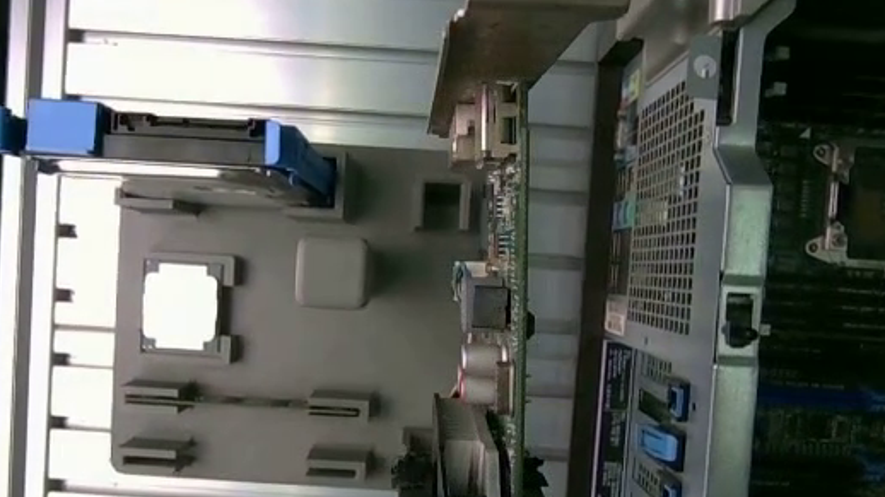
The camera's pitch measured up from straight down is 2 deg.
